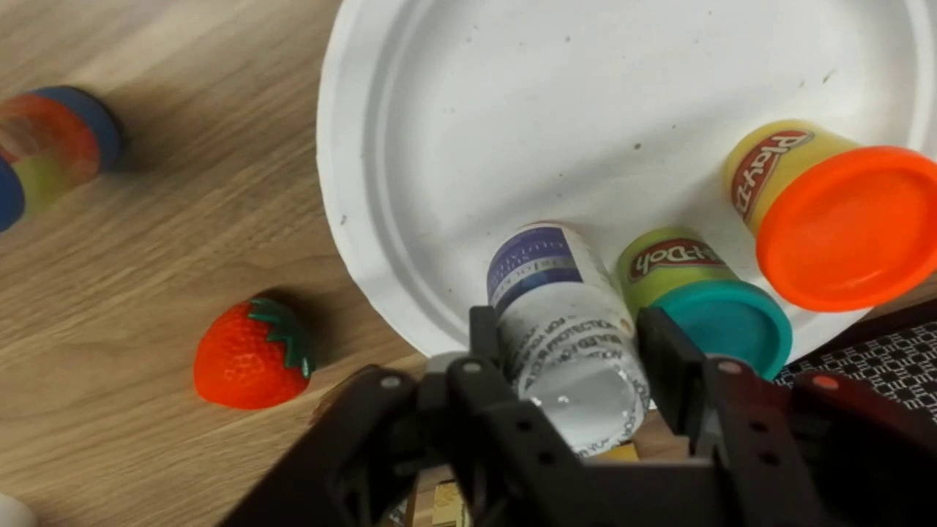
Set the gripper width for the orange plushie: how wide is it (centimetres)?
Around 4.8 centimetres
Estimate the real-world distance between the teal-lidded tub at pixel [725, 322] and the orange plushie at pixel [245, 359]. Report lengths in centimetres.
Around 17.2 centimetres
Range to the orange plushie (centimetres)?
Around 20.6 centimetres
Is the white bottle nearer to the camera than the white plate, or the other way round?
The white bottle
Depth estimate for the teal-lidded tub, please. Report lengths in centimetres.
Around 17.2 centimetres
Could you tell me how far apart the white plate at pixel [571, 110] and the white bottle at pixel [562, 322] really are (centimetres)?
Around 8.1 centimetres
